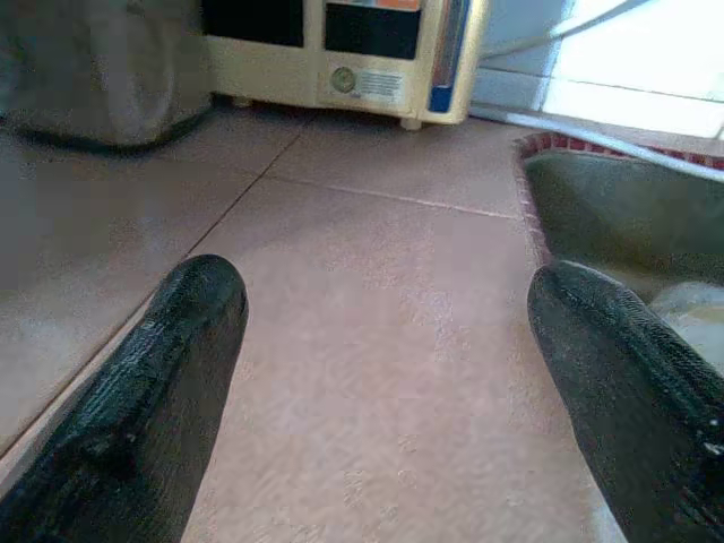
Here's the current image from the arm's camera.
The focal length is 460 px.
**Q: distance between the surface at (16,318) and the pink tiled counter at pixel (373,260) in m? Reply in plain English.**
Taking depth into account, the surface at (16,318) and the pink tiled counter at pixel (373,260) are 0.161 m apart.

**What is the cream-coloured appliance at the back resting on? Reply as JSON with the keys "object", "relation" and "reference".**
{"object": "cream-coloured appliance", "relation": "on", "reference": "counter"}

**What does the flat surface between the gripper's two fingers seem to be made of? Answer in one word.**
Tile

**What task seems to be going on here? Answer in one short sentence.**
No clear task is visible; the open, empty gripper is just held over a counter beside a sink.

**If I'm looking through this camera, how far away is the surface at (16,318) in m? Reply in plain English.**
The depth of the surface at (16,318) is 0.188 m.

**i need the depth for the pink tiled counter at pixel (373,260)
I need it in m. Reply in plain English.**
The pink tiled counter at pixel (373,260) has a depth from the camera of 0.245 m.

